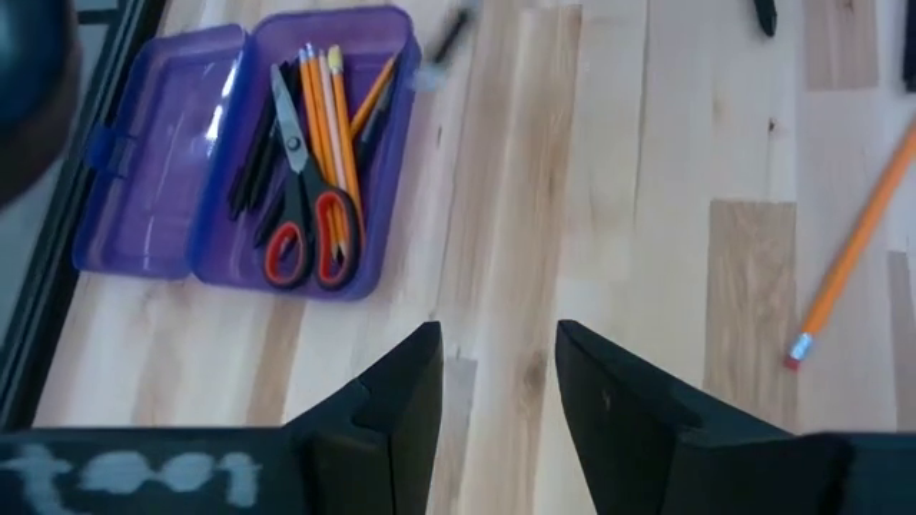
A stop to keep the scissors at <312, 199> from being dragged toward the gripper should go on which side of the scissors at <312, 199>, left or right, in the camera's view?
right
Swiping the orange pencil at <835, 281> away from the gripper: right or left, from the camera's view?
right
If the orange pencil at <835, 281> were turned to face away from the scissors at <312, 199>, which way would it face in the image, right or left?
right
